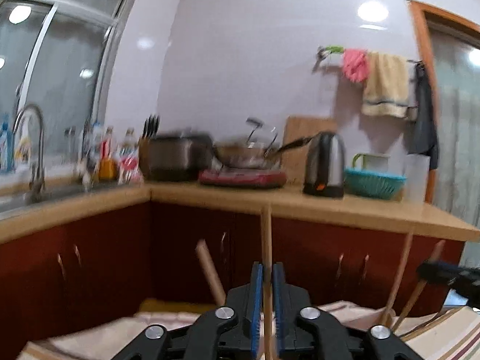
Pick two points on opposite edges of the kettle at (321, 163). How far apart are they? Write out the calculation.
True span: about 13.0 cm
Edge pixels: (306, 161), (344, 166)
Apparent span = sqrt((344 - 306)^2 + (166 - 161)^2) = 38 px
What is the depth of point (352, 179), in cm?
84.1
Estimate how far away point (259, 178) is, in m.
0.776
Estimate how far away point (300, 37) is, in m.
0.965
